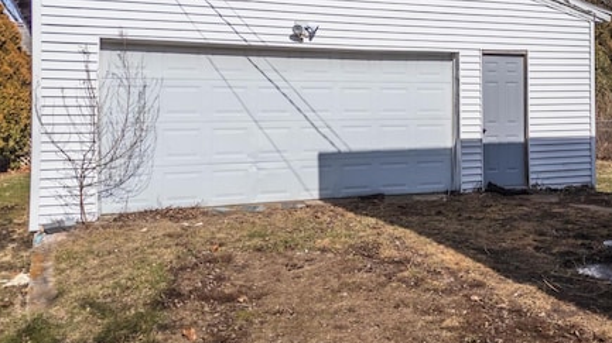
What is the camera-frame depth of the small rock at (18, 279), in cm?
478.5
